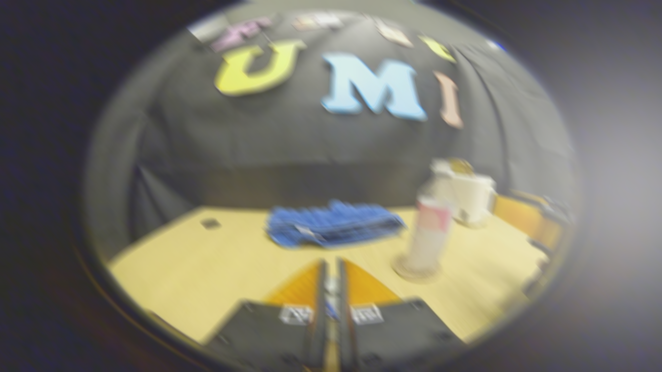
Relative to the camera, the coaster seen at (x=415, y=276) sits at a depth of 22.1 cm.
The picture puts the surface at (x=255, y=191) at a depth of 53.5 cm.
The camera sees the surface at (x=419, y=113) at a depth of 49.1 cm.
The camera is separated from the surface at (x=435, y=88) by 46.3 cm.
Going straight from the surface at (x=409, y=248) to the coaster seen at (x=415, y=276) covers 6.0 cm.
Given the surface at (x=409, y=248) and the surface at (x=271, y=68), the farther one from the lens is the surface at (x=271, y=68).
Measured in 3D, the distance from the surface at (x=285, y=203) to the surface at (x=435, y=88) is 81.6 cm.
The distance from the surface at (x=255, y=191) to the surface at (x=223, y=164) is 16.3 cm.
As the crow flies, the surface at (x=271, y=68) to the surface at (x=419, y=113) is 58.3 cm.
